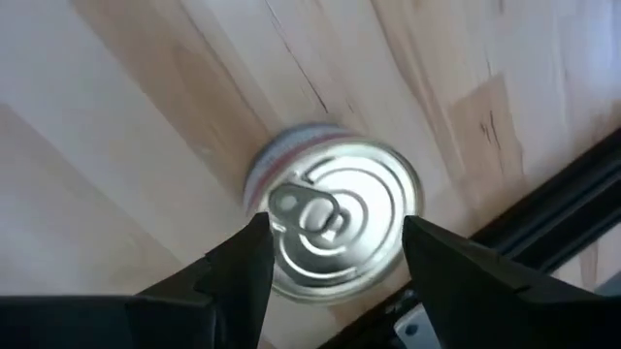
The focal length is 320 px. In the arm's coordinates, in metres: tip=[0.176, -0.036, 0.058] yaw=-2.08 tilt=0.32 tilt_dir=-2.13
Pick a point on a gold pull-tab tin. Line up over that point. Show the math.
Gold pull-tab tin: at (334, 218)
Spot straight below the gripper: (316, 196)
Error right in the image ≈ 0.009 m
Error up in the image ≈ -0.011 m
Image right, in the arm's axes = (cos(yaw), sin(yaw)) = (cos(-2.08), sin(-2.08)) = (-0.487, -0.873)
Image up, in the arm's axes = (-sin(yaw), cos(yaw)) = (0.873, -0.487)
Move = error right × image right + error up × image up = 0.009 × (-0.487, -0.873) + (-0.011) × (0.873, -0.487) = (-0.014, -0.002) m
New position = tip + move = (0.176, -0.036) + (-0.014, -0.002) = (0.162, -0.038) m
Length of the move = √((-0.014)² + (-0.002)²) = 0.014 m
Lined up to begin with (within 0.02 m)? 0.014 < 0.02, so yes
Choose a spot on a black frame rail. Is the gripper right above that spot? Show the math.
Black frame rail: at (543, 209)
Spot straight below the gripper: (316, 196)
Error right in the image ≈ 0.192 m
Error up in the image ≈ -0.052 m
Image right, in the arm's axes = (cos(yaw), sin(yaw)) = (cos(-2.08), sin(-2.08)) = (-0.487, -0.873)
Image up, in the arm's axes = (-sin(yaw), cos(yaw)) = (0.873, -0.487)
Move = error right × image right + error up × image up = 0.192 × (-0.487, -0.873) + (-0.052) × (0.873, -0.487) = (-0.139, -0.142) m
New position = tip + move = (0.176, -0.036) + (-0.139, -0.142) = (0.037, -0.178) m
Length of the move = √((-0.139)² + (-0.142)²) = 0.199 m
Lined up (within 0.02 m)? 0.199 ≥ 0.02, so no
